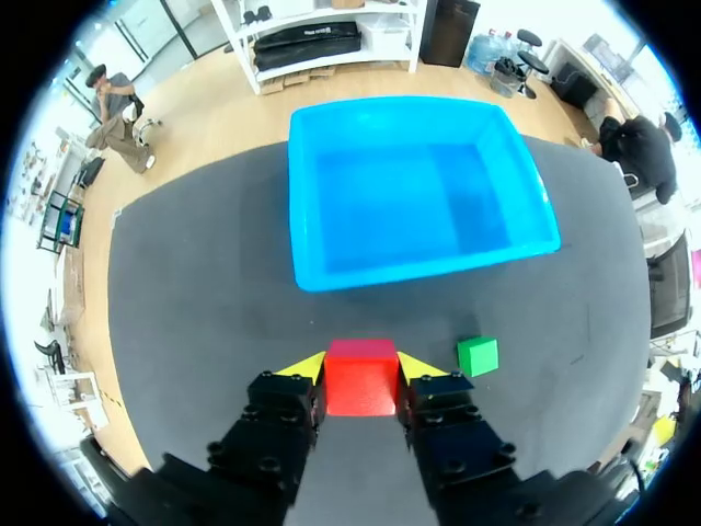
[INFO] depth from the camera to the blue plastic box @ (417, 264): 15 centimeters
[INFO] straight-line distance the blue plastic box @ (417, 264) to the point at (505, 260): 7 centimeters
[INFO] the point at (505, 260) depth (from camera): 15 centimeters
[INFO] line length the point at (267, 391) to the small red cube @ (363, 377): 4 centimeters
